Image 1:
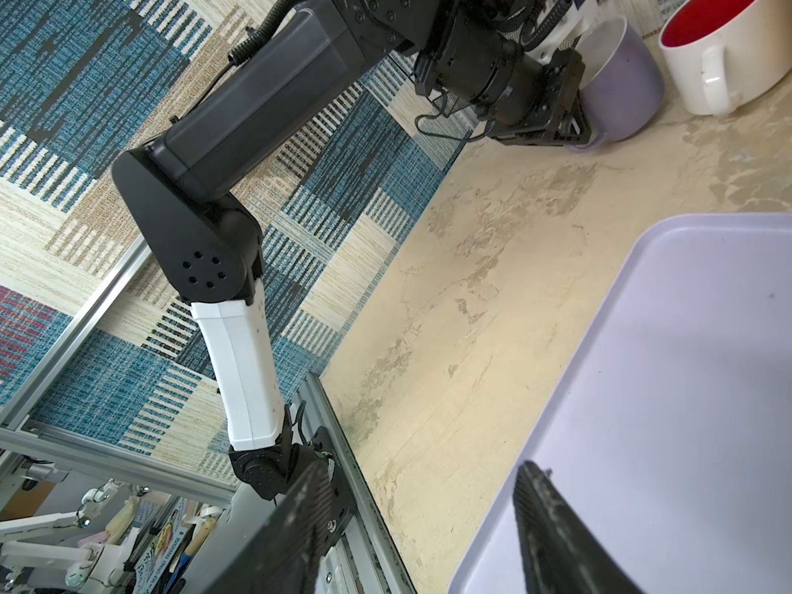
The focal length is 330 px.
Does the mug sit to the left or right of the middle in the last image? right
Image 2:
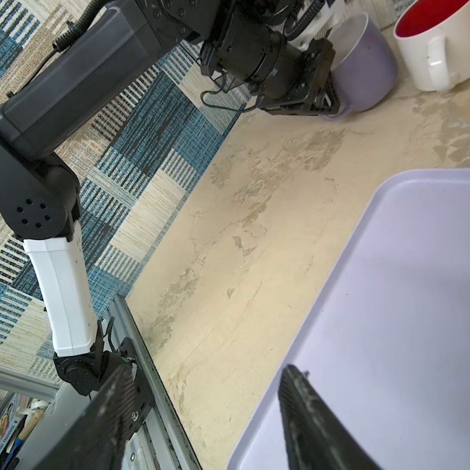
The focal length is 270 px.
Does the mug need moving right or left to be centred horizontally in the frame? left
